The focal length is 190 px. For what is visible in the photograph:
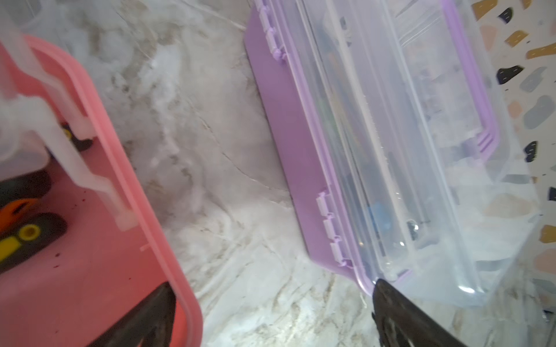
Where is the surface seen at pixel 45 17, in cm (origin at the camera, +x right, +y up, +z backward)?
(-16.2, 10.9, -13.8)

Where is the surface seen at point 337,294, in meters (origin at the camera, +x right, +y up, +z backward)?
(0.066, -0.113, -0.207)

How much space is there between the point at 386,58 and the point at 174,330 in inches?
7.79

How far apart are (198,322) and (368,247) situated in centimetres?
10.9

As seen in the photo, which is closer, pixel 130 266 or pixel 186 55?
pixel 130 266

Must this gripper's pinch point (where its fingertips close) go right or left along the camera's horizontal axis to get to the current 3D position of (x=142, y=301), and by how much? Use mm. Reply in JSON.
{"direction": "left", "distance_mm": 55}

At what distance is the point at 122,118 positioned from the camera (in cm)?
14.8

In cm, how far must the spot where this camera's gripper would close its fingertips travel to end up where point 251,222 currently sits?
8.8

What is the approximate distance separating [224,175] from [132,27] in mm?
137

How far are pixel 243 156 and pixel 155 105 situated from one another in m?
0.081

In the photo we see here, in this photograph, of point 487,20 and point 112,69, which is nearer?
point 112,69

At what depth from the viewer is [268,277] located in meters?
0.178

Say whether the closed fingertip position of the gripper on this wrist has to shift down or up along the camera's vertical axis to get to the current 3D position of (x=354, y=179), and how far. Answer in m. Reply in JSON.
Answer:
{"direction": "up", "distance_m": 0.051}

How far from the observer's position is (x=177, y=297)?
0.276 feet

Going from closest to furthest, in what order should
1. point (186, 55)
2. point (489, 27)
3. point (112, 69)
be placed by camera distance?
point (112, 69), point (186, 55), point (489, 27)

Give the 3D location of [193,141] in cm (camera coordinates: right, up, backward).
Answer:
(-7.1, 3.2, -16.8)

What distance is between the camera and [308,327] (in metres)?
0.187

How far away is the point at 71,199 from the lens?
0.128 metres

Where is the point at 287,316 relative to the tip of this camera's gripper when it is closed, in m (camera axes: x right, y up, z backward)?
(0.011, -0.066, -0.084)

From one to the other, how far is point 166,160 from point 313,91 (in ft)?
0.405

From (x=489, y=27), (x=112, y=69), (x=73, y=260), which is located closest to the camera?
(x=73, y=260)

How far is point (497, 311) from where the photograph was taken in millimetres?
345

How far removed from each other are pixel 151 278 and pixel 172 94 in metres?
0.137

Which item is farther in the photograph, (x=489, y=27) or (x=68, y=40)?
(x=489, y=27)

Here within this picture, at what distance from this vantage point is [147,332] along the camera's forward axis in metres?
0.074

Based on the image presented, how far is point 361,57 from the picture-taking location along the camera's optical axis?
136 mm

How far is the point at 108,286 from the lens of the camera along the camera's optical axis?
0.129 meters
